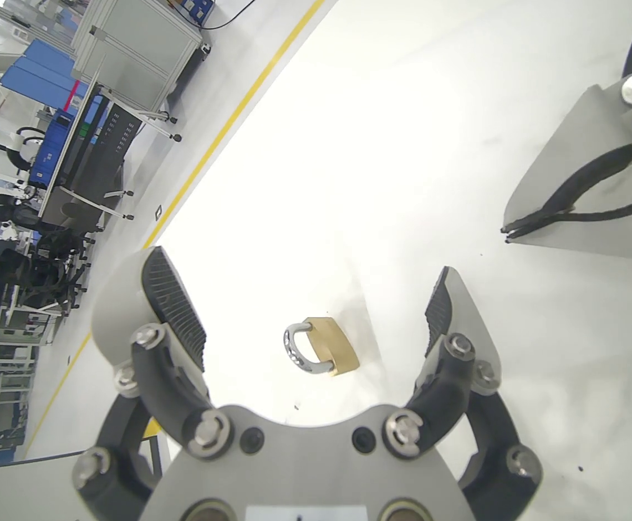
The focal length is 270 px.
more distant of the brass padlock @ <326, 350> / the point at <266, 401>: the point at <266, 401>
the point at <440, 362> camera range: 0.08 m
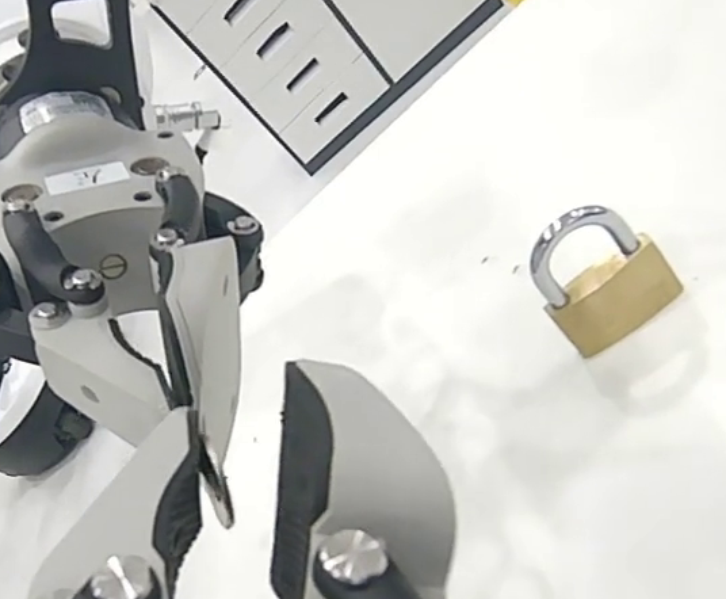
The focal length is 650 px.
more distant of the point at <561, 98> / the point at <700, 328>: the point at <561, 98>
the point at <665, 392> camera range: 0.26 m
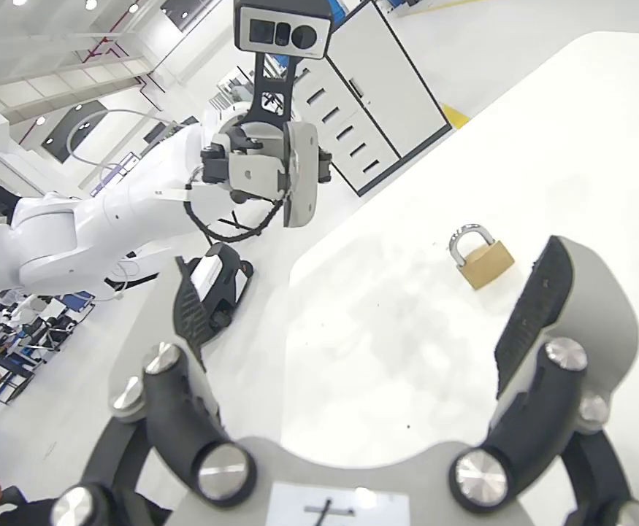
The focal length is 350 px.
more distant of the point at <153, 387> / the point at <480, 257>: the point at <480, 257>
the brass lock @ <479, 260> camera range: 0.30 m
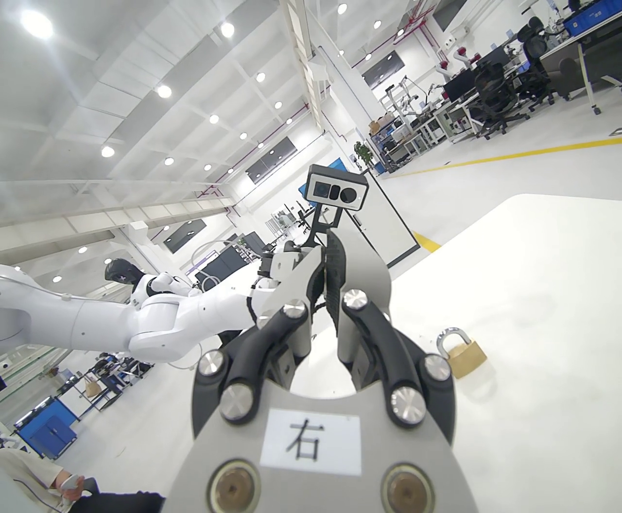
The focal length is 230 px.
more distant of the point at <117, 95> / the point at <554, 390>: the point at <117, 95>
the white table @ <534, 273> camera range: 0.31 m
